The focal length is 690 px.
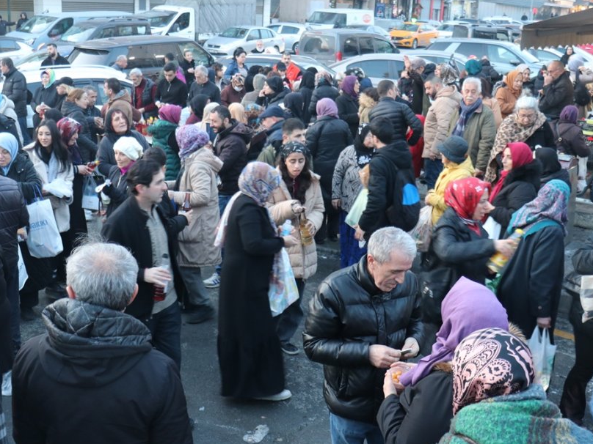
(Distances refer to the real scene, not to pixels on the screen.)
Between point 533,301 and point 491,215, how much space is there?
46.8 inches

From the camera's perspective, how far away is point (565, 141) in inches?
328

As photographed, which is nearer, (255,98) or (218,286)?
(218,286)

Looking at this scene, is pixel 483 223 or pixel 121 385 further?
pixel 483 223

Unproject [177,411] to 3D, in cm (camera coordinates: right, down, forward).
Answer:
(-43, 68, 247)

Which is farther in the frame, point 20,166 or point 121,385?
point 20,166

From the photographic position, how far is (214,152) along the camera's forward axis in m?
7.08

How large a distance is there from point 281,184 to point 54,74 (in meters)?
7.51

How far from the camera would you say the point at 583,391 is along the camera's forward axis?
4652 mm

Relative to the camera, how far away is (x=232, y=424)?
15.6 ft

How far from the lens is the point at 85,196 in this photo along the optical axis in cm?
671

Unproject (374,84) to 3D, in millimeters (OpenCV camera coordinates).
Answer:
(1767, -3118, 15930)

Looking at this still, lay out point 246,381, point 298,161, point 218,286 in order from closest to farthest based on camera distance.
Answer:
point 246,381, point 298,161, point 218,286

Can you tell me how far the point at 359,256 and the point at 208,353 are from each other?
192 centimetres

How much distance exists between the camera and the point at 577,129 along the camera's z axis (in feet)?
27.2

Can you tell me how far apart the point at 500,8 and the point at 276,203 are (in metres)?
75.8

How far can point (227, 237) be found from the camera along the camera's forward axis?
184 inches

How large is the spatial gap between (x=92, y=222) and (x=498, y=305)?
277 inches

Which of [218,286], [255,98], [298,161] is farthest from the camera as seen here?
[255,98]

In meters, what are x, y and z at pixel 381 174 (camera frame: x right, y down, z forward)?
(0.73, -0.41, 6.05)

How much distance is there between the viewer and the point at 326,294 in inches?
131

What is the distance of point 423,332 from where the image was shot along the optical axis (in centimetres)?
352

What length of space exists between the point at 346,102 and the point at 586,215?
352 centimetres
